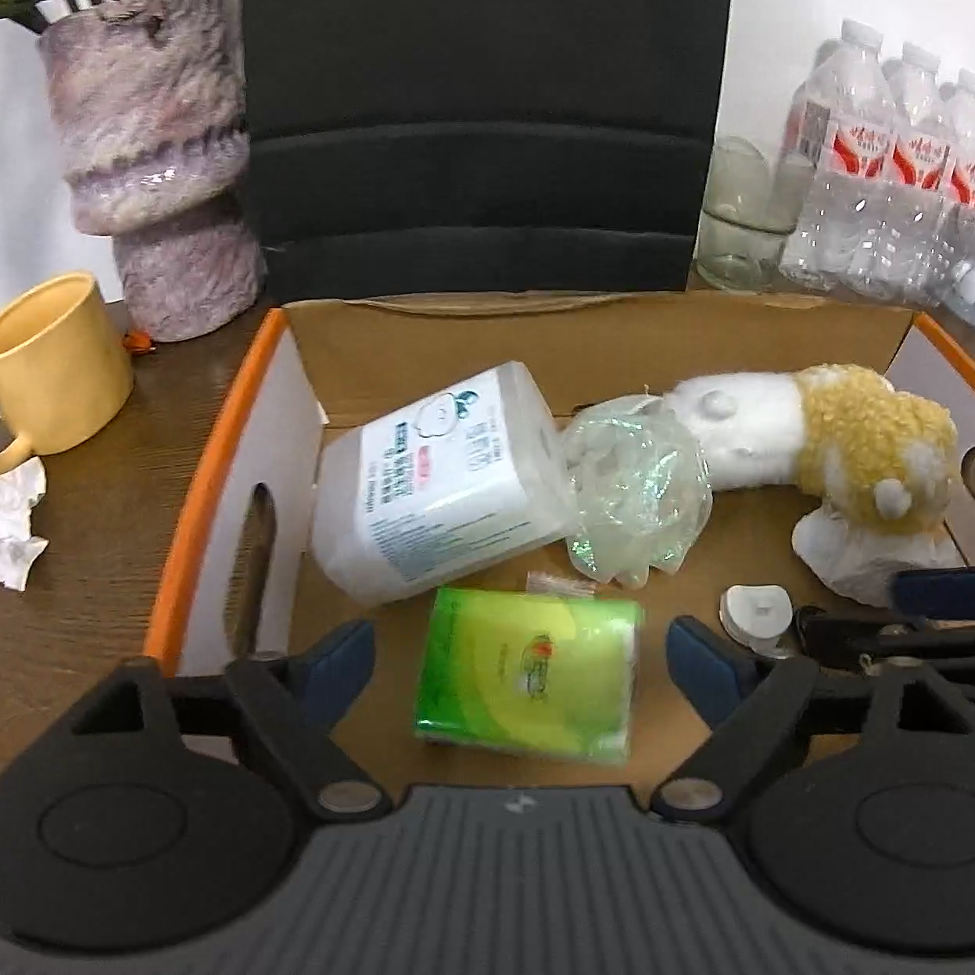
What's the grasp width for the green tissue pack (centimetres)?
About 6.4 cm, judging by the image.
Along the viewing direction, how far away is the cardboard box (centimetres)?
Maybe 25.6 cm.
